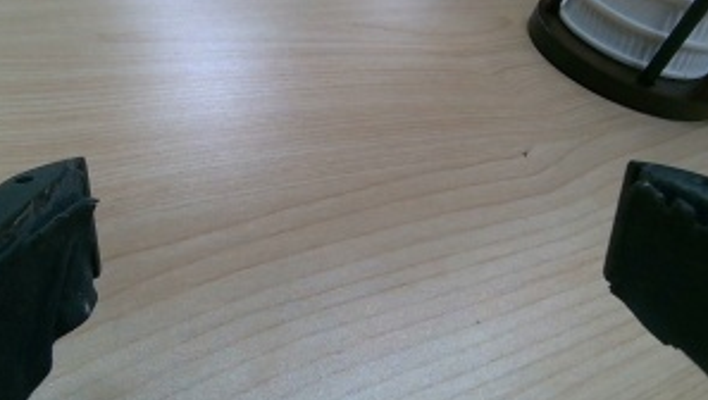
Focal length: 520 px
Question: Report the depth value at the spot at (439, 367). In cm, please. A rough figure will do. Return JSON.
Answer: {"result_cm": 14}

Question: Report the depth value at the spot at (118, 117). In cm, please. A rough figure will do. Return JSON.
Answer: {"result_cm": 17}

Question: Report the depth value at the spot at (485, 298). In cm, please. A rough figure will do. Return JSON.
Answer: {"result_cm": 16}

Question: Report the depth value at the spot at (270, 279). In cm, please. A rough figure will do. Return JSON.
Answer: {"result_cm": 14}

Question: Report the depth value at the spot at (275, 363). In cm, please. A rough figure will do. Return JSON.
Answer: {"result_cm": 13}

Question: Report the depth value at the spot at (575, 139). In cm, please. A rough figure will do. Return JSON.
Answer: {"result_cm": 23}

